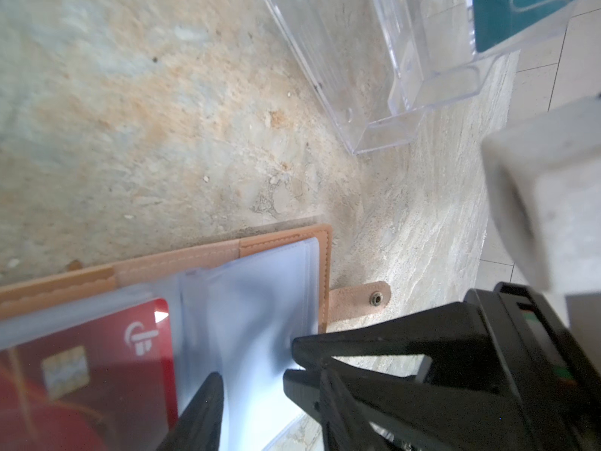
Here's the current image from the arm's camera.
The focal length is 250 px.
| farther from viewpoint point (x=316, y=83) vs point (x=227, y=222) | point (x=316, y=83) |
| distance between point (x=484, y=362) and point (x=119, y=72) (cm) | 15 |
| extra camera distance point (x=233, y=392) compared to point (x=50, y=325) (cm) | 5 |
